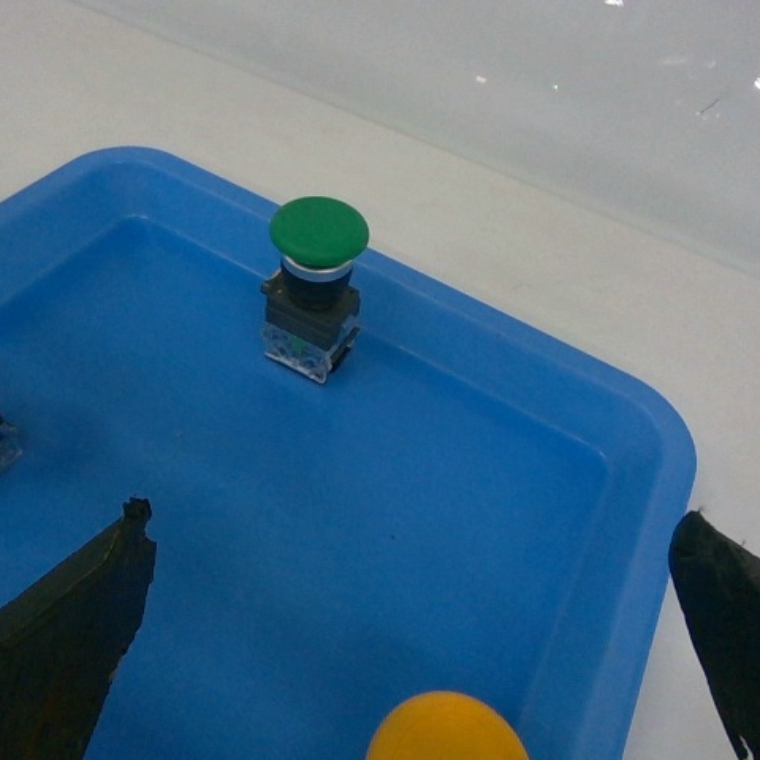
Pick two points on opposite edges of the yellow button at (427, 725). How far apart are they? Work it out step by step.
Real size ≈ 3.0 cm
Endpoints: (380, 725), (510, 725)
Size in pixels = 510 - 380 = 130 px
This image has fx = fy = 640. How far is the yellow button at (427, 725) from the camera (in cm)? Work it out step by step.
Distance = focal length * real size / size in pixels = 640 * 3.0 / 130 = 14.8 cm
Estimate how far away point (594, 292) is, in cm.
36.0
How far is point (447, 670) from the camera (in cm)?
22.2
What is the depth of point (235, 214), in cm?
31.9
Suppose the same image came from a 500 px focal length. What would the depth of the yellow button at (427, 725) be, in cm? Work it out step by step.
Distance = focal length * real size / size in pixels = 500 * 3.0 / 130 = 11.5 cm
